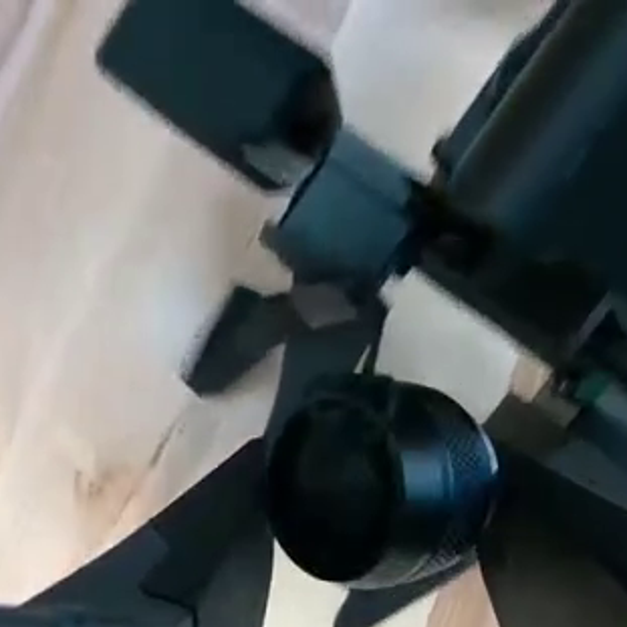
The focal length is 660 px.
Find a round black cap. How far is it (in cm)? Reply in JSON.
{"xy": [382, 480], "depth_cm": 8.4}
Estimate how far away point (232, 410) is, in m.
0.22
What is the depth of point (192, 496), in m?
0.08
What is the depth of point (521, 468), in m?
0.09
